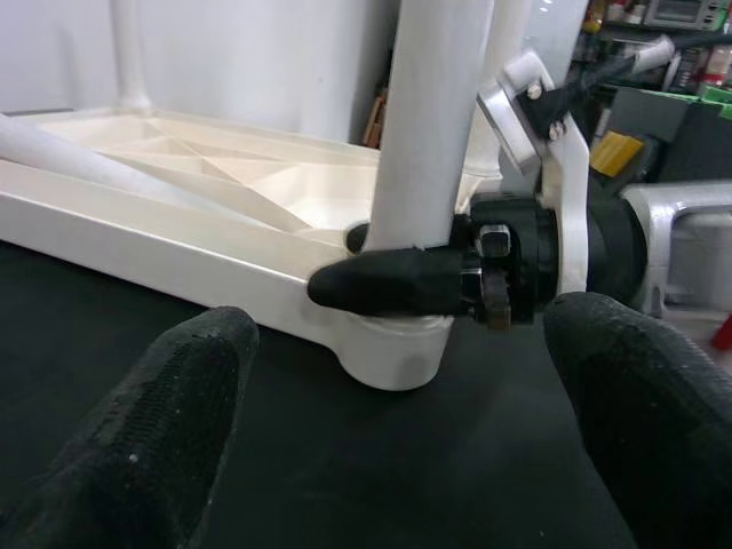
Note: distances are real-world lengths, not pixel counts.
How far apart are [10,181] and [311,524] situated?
292 millimetres

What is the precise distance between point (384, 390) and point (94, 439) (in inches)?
7.43

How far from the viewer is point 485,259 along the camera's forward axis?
7.47 inches

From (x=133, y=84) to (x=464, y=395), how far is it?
0.496 metres

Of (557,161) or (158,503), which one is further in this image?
(557,161)

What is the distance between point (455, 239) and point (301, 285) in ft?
0.264

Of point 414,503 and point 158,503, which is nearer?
point 158,503

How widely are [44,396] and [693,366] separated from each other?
0.242m

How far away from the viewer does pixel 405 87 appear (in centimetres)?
17.9

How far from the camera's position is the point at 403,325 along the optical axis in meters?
0.214

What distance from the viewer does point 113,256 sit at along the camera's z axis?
0.907ft

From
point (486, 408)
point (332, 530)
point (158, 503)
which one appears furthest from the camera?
point (486, 408)

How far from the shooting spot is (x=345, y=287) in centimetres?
20.2

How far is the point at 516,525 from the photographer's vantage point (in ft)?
0.592

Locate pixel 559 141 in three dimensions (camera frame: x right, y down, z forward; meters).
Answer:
(0.072, -0.051, 0.178)

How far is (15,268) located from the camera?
0.294 metres

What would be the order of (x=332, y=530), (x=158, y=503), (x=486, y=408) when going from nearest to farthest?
(x=158, y=503), (x=332, y=530), (x=486, y=408)

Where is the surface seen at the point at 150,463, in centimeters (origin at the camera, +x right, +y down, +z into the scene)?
(-2.9, 2.4, 6.0)

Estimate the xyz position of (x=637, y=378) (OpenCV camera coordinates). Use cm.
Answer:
(4.0, 1.6, 7.1)

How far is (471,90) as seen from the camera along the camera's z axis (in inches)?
7.04

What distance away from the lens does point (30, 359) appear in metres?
0.227

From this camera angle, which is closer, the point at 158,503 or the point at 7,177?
the point at 158,503

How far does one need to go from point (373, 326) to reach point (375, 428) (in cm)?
4.7
